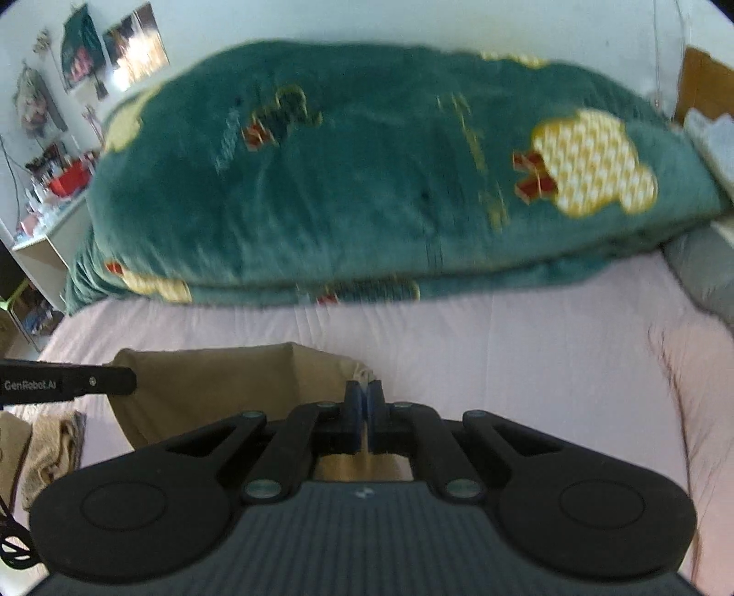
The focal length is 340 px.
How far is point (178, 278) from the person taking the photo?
56.3 centimetres

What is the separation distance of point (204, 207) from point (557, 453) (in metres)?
0.590

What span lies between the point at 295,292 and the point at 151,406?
0.426 m

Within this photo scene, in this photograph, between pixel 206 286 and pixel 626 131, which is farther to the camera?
pixel 206 286

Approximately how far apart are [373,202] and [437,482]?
1.501 feet

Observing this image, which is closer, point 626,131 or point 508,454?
point 508,454

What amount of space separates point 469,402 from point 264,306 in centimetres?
40.2

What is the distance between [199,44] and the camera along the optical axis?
30.40 inches

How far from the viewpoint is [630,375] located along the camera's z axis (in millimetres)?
401

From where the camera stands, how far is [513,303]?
0.535 m

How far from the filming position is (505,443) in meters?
0.070

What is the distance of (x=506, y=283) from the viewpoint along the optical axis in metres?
0.535

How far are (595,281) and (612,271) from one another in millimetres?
60

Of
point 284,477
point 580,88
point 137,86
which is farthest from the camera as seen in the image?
point 137,86

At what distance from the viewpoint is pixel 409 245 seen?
48.3 centimetres

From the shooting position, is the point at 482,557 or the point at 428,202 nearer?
the point at 482,557

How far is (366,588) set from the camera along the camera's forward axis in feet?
0.113

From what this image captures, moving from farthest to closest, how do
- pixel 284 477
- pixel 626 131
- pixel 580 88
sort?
1. pixel 580 88
2. pixel 626 131
3. pixel 284 477

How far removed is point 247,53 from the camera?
0.621 m

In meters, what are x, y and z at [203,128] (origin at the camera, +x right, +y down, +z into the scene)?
(-0.306, -0.346, 0.538)

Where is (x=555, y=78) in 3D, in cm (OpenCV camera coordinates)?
(43.4, -51.9, 54.6)

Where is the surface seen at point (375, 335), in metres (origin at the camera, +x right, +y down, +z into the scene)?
(0.019, 0.043, 0.547)

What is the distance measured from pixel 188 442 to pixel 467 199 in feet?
1.537
